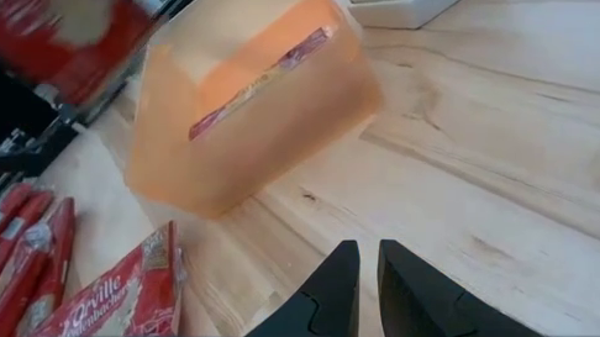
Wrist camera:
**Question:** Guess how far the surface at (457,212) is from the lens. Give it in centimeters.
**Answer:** About 19.5 centimeters from the camera.

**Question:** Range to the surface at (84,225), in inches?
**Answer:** Estimated at 18.1 inches.

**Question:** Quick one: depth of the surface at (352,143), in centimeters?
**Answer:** 27.2 centimeters from the camera.

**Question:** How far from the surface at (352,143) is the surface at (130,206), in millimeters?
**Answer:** Around 256 millimeters.

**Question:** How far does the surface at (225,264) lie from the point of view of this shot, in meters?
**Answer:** It's roughly 0.273 meters from the lens.

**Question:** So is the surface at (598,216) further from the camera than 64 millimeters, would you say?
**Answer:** yep

